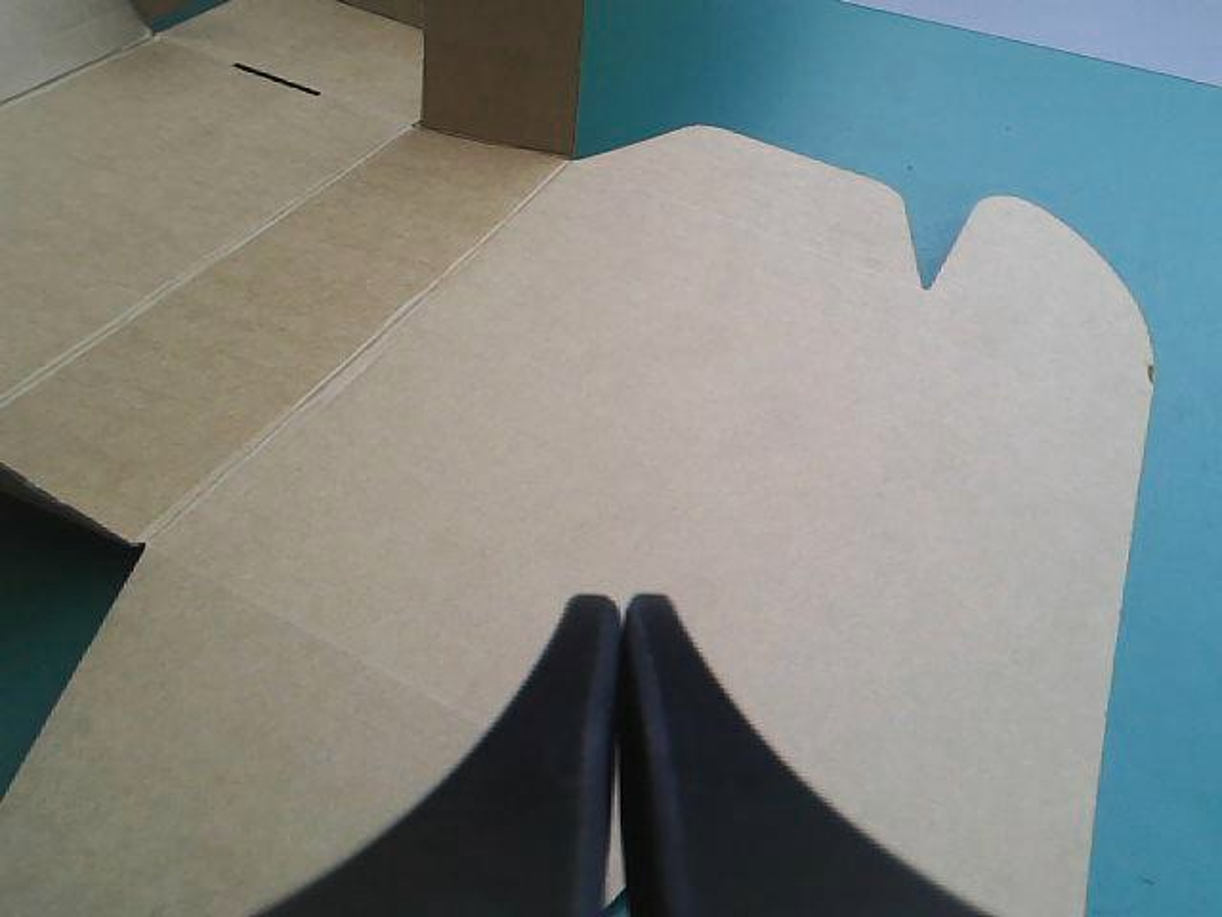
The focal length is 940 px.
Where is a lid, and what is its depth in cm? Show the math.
Location: (669, 423)
Edges: (174, 522), (1129, 522)
Size in pixels = 1129 − 174 = 955 px
Actual size ≈ 33.5 cm
Depth = focal length × actual size ÷ size in pixels = 940 × 33.5 ÷ 955 = 33.0 cm
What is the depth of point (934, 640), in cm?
30.5
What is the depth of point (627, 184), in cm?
48.0
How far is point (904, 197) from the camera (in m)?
0.498
